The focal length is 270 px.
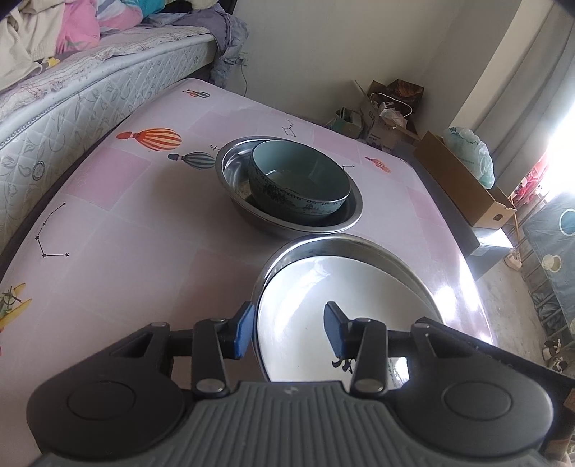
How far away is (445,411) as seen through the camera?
0.045 m

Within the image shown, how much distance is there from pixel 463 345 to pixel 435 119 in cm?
159.0

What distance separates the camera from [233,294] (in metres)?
0.224

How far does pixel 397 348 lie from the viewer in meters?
0.092

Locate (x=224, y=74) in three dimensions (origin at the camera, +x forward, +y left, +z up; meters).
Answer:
(1.380, 0.406, 1.061)

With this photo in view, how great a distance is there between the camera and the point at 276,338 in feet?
0.576

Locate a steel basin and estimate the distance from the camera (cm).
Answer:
[359, 248], 25.2 cm

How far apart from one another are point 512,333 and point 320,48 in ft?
7.038

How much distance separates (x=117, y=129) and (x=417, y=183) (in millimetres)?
588

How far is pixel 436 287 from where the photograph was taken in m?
0.326

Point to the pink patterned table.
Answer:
(126, 234)

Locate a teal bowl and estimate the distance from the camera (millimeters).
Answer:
[298, 180], 320 millimeters

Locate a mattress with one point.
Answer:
(72, 104)

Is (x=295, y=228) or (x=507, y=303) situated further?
(x=507, y=303)

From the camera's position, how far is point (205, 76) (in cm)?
135.3

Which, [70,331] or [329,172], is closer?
[70,331]

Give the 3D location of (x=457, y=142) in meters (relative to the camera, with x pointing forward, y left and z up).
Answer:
(0.815, -0.636, 0.392)

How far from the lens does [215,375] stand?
64 mm

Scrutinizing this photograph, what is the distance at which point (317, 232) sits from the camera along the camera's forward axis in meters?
0.240

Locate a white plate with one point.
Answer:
(320, 304)

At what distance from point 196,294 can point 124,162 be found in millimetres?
199

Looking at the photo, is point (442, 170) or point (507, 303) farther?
point (507, 303)
